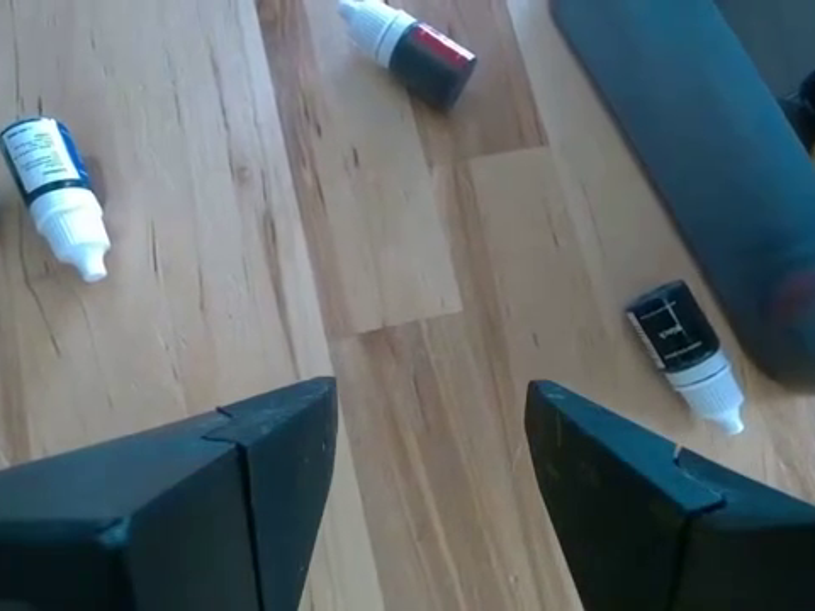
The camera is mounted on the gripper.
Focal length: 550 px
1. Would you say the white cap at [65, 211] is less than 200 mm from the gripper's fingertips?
Yes.
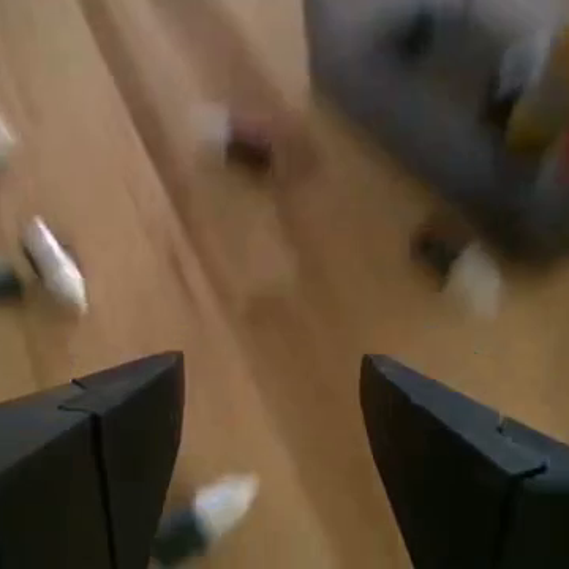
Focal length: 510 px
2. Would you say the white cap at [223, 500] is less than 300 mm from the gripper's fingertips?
Yes.
